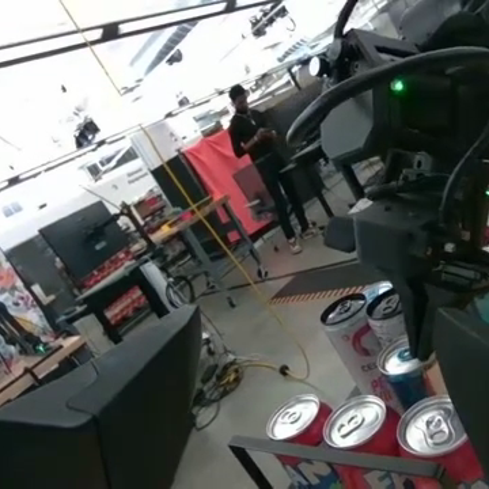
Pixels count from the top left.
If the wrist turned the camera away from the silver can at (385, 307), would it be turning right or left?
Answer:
left
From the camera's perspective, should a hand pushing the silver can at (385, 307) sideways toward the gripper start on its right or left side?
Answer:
right
